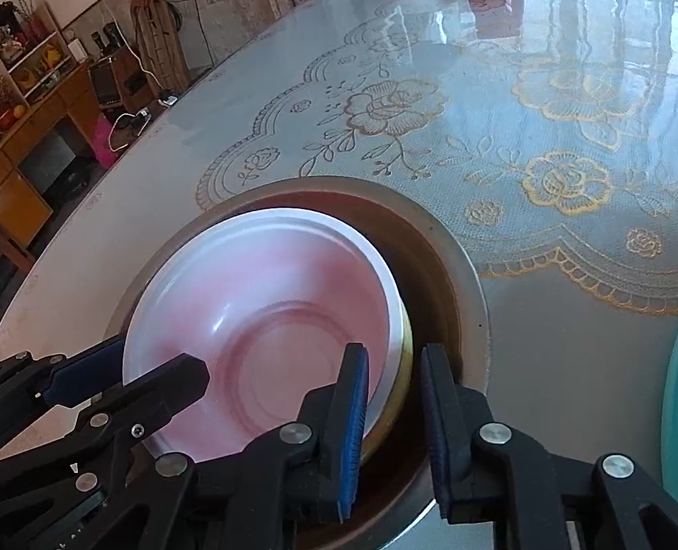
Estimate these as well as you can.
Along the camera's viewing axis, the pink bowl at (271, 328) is 20.0 cm out.
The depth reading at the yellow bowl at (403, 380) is 11.7 cm.
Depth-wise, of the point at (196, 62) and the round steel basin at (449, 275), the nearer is the round steel basin at (449, 275).
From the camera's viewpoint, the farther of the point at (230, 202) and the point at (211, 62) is the point at (211, 62).
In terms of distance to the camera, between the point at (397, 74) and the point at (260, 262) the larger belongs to the point at (397, 74).
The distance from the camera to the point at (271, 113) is 36.8 cm.
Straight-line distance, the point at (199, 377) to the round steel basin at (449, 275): 10.1 cm.
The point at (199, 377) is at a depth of 14.7 cm.
